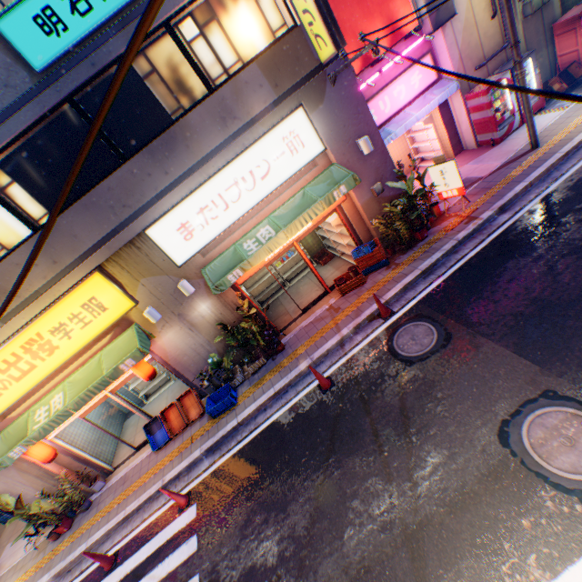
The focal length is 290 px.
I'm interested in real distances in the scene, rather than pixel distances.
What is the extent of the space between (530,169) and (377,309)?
6466 millimetres

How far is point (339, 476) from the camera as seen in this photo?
5801 mm

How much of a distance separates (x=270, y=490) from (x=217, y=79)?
1009 centimetres

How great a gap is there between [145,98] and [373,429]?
9475 millimetres

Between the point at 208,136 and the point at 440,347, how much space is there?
24.9 feet

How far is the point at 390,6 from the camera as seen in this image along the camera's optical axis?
29.7 ft

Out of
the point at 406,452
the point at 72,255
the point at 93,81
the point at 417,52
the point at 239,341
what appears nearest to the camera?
the point at 406,452

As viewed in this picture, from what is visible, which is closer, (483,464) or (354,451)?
(483,464)

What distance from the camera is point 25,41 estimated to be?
5.84 meters

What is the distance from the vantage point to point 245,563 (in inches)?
222

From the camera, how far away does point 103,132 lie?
269 inches

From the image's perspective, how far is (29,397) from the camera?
28.5 feet

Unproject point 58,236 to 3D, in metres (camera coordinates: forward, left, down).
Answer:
(7.16, 5.72, -1.33)

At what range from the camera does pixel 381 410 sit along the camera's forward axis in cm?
629

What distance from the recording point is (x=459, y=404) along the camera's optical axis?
18.0ft

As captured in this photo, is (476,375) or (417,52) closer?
(476,375)

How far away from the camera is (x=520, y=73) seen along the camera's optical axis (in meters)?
8.46

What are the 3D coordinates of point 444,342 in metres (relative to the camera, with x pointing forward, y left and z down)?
(6.61, -3.48, 1.17)

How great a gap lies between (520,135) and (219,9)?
429 inches

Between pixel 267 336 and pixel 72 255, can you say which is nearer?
pixel 72 255

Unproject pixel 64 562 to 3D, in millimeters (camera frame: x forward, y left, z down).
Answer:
(8297, 6469, 7739)

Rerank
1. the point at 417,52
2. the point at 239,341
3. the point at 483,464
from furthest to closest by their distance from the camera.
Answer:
1. the point at 417,52
2. the point at 239,341
3. the point at 483,464

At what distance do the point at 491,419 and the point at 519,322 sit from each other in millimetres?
2201
